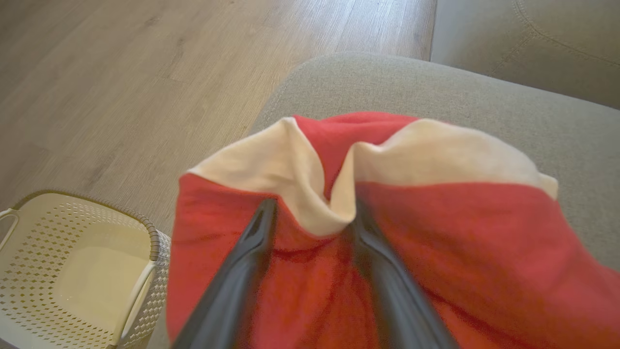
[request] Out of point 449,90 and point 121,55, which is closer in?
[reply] point 449,90
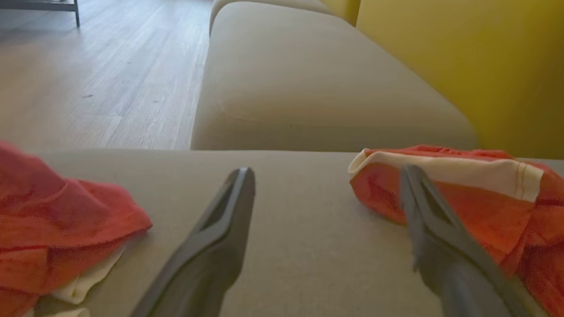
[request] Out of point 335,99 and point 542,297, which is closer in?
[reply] point 542,297
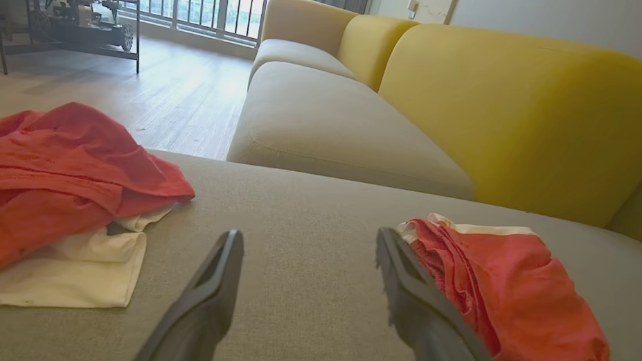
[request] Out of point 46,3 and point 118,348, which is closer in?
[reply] point 118,348
